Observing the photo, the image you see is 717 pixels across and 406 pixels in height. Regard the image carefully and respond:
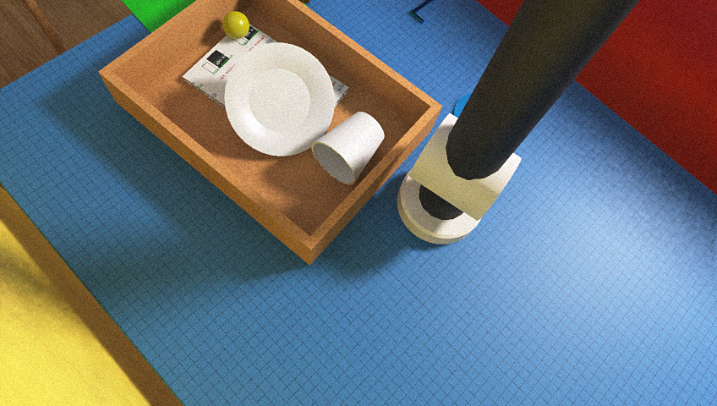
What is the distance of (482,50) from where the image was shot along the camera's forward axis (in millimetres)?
899

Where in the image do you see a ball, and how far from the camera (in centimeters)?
(236, 24), 79.2 centimeters

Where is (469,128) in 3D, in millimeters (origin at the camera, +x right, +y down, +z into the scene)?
(120, -80, 534)

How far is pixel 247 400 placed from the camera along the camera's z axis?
24.99 inches

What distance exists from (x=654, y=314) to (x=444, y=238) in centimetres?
34.1

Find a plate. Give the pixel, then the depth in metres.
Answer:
[279, 99], 0.748 metres

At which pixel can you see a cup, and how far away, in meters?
(350, 145), 0.698 meters

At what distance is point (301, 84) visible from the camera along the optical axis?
0.76 metres

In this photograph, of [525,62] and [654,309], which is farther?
[654,309]

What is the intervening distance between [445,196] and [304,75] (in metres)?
0.29

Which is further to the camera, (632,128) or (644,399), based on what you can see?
(632,128)

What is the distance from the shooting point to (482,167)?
57.2 centimetres

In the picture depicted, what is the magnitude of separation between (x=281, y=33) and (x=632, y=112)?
0.75 meters

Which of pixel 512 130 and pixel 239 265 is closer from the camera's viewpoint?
pixel 512 130

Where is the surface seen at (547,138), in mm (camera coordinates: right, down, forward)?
(320, -110, 842)

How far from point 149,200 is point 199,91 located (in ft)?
0.64

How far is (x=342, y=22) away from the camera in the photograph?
2.911ft

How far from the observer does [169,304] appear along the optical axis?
669 mm

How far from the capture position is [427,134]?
0.81 m

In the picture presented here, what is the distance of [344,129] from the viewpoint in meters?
0.71
